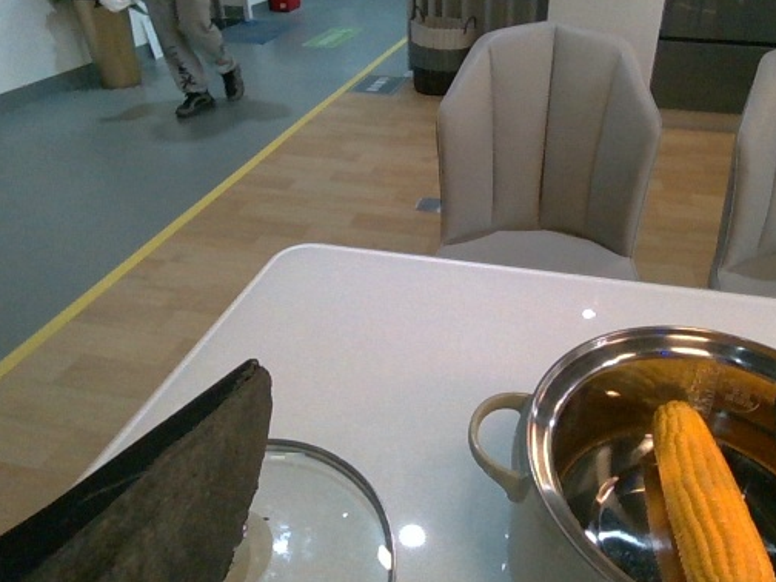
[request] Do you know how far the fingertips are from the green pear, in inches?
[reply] The camera can't see the green pear from here.
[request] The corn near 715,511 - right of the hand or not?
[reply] yes
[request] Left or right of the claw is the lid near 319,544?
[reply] left
